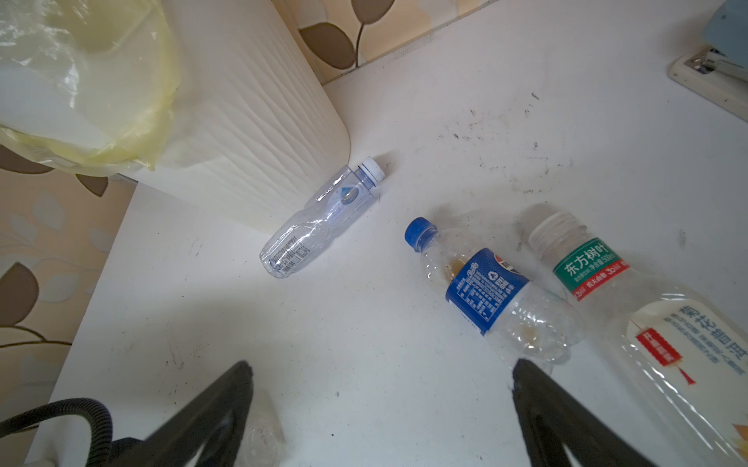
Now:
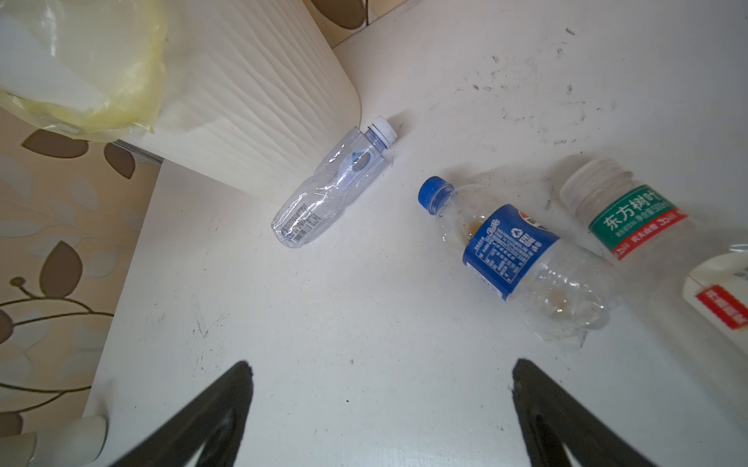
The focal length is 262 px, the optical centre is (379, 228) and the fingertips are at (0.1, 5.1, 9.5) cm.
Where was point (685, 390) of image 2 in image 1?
[634, 418]
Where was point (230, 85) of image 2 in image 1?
[232, 127]
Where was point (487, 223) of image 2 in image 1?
[467, 265]
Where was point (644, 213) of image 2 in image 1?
[596, 263]
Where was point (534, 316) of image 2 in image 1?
[508, 352]
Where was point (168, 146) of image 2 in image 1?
[163, 179]
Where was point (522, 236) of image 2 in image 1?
[497, 279]
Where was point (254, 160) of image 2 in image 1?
[247, 194]
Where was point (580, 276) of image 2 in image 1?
[546, 316]
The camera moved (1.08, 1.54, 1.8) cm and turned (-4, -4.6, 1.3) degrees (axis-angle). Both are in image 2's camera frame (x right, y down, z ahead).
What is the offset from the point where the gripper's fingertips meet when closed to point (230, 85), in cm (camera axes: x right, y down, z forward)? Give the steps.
Same point in image 1: (232, 127)
Lens distortion: small
Without the rotation = (232, 127) rotated by (4, 4.6, -1.3) degrees = (252, 113)
Disparity in y = 113 − 85 = 28 px
Pixels from centre = 113 − 228 = -115 px
Depth = (focal length × move down − pixels from centre × move ahead) ÷ disparity = (262 × 1.54 − (-115) × 1.8) ÷ 28 = (403.48 − (-207)) ÷ 28 = 610.48 ÷ 28 = 21.8 cm
Right of the camera ≈ -12.5 cm
Down from the camera ≈ -11.2 cm
From the fingertips = (right, down, depth) − fingertips = (-12.5, -11.2, 21.8) − (0.1, 5.1, 9.5) = (-12.6, -16.3, 12.3) cm
Between the fingers? no
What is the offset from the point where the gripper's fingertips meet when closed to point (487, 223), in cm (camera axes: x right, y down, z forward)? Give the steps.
Same point in image 1: (467, 265)
Lens distortion: small, but non-square pixels can throw off triangulation
Depth ≈ 19.0 cm
Right of the camera = (x − centre x) × depth ÷ focal length = (487 − 379) × 19.0 ÷ 262 = 7.8 cm
Down from the camera = (y − centre y) × depth ÷ focal length = (223 − 228) × 19.0 ÷ 262 = -0.4 cm
From the fingertips = (right, down, depth) − fingertips = (7.8, -0.4, 19.0) − (0.1, 5.1, 9.5) = (7.7, -5.5, 9.5) cm
Between the fingers? no
